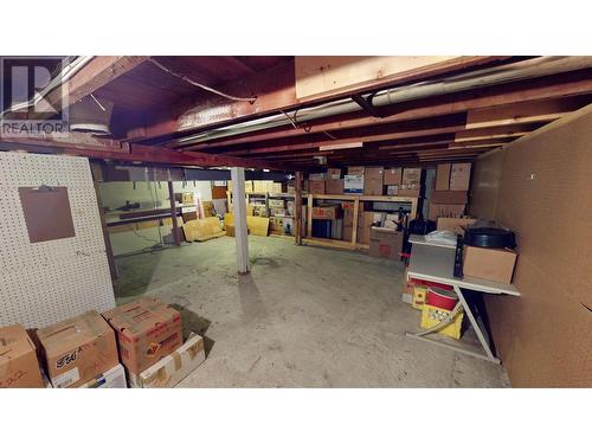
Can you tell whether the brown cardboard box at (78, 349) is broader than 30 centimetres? yes
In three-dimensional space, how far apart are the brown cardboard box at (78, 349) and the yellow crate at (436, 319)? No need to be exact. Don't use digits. two hundred twelve centimetres
